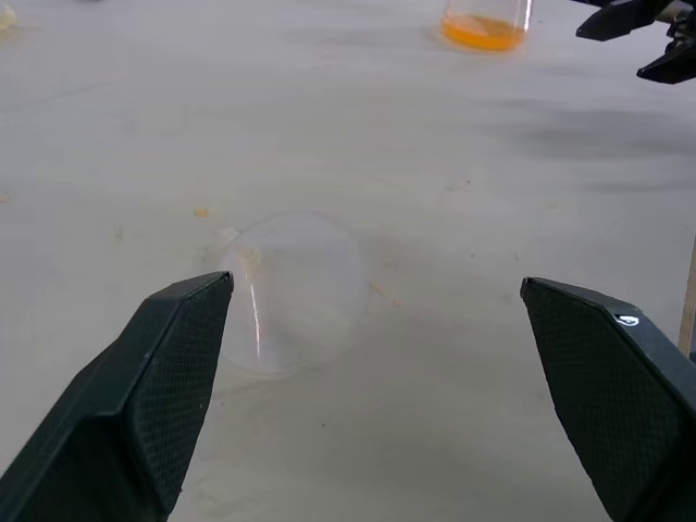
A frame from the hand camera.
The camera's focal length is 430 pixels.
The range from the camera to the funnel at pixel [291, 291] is 17.7 cm.
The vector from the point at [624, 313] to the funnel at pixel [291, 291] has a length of 12.5 cm.
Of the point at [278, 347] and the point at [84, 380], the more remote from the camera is the point at [278, 347].
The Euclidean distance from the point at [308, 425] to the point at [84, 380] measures 7.7 cm.
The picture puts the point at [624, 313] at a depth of 7.4 cm.
